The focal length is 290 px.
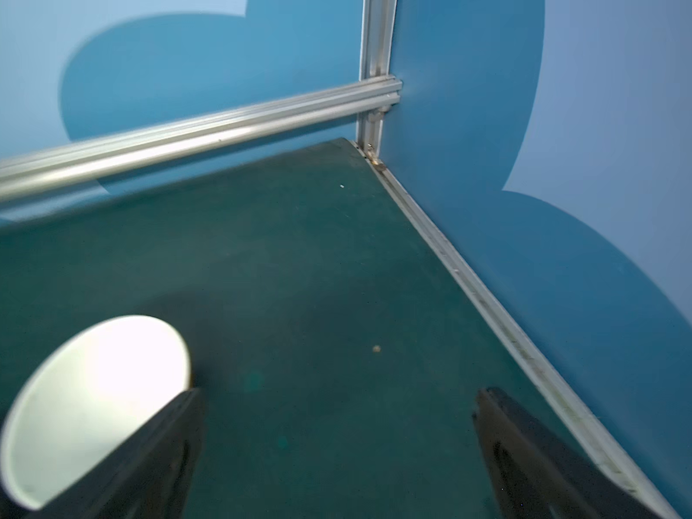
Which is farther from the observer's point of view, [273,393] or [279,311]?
[279,311]

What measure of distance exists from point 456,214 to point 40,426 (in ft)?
1.442

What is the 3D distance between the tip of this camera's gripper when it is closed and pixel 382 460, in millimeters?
185

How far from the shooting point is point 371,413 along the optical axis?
0.266 meters

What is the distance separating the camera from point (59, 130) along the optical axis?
0.314m

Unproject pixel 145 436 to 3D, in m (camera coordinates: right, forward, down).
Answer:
(-0.052, 0.074, 0.043)

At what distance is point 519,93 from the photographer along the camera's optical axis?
25.2cm

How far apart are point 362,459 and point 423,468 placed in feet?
0.163

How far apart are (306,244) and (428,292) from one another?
15.9cm

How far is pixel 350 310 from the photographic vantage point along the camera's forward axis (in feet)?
1.066

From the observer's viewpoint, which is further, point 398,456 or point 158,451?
point 398,456

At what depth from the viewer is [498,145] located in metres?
0.289

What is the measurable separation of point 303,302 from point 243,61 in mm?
281

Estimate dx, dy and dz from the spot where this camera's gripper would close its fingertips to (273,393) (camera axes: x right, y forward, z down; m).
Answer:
(-0.068, 0.174, 0.068)

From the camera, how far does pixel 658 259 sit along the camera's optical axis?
20.5 centimetres

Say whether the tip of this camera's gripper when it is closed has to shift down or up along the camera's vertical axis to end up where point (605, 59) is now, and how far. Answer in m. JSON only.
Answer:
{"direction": "up", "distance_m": 0.170}

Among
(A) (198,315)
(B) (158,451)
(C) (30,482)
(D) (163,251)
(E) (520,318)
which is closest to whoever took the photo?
(B) (158,451)

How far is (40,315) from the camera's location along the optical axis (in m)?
0.304

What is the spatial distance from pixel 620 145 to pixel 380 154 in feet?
1.101

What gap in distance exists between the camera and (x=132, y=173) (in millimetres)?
395

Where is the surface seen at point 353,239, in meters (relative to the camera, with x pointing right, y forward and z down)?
(0.009, 0.384, -0.026)

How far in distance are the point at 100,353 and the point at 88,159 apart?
0.229 metres

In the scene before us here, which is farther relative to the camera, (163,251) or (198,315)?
(163,251)

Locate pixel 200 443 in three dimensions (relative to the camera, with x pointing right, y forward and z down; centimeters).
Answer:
(-4.9, 9.8, 5.8)

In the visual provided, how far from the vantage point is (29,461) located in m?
0.193

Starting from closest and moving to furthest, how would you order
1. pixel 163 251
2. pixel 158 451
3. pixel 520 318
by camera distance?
pixel 158 451
pixel 520 318
pixel 163 251

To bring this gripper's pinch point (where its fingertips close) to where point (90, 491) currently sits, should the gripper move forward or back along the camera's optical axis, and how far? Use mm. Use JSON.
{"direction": "back", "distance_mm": 37}
